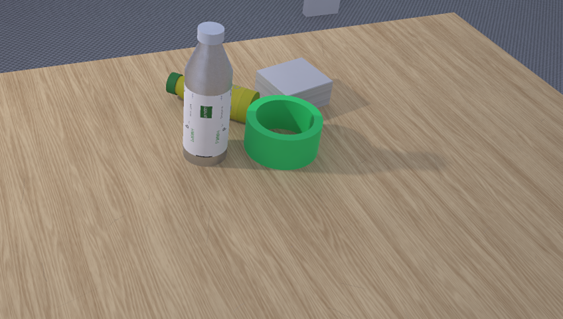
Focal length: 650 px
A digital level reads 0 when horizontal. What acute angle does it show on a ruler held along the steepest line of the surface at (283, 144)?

90 deg

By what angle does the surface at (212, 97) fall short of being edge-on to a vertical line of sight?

1 deg

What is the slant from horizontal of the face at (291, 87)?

0 deg

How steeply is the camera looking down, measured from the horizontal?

39 deg

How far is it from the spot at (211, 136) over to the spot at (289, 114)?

0.136 meters

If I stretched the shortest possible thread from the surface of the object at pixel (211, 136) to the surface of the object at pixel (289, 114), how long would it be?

0.025 meters

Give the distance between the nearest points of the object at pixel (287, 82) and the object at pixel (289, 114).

0.009 meters

